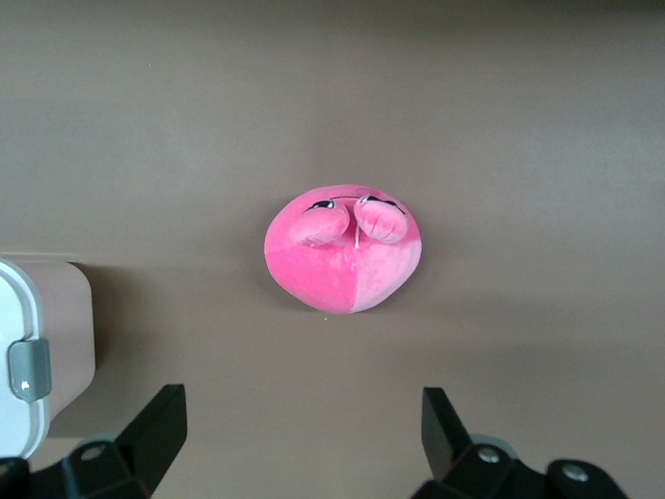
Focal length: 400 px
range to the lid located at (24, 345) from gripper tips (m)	0.401
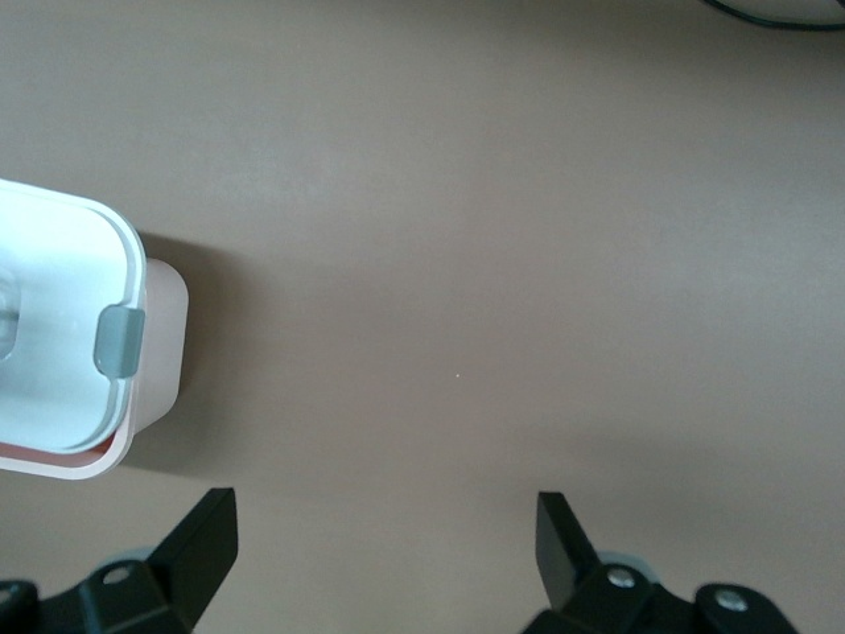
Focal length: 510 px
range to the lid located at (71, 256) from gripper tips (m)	0.442
